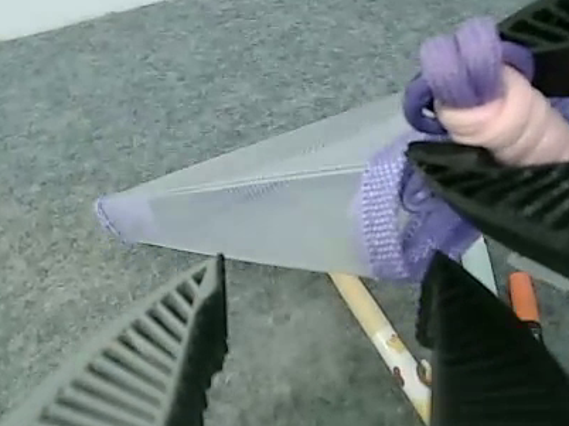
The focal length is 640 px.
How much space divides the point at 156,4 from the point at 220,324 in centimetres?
42.1

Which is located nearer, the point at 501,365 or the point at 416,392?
the point at 501,365

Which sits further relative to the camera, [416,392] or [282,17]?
[282,17]

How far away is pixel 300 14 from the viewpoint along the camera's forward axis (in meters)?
0.456

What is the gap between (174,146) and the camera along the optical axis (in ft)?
1.235

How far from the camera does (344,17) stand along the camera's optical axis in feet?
1.467

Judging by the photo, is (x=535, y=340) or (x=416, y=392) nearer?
(x=535, y=340)

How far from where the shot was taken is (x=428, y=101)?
0.113 meters

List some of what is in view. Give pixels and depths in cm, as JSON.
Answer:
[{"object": "orange pen", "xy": [522, 297], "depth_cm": 28.6}, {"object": "cream pencil", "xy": [385, 346], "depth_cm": 28.0}]

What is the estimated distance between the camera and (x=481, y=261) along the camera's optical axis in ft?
0.975

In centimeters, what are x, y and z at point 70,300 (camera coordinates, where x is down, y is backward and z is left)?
(4.2, -31.3, 10.4)

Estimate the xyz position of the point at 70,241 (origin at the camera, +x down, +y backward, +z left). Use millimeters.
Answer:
(15, -336, 113)

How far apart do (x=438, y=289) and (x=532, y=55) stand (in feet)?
0.145

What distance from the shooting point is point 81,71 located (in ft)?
1.431

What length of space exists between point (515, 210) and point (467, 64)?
24mm

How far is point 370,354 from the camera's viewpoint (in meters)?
0.281

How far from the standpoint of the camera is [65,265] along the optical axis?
12.87 inches

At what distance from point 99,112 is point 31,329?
0.510 feet
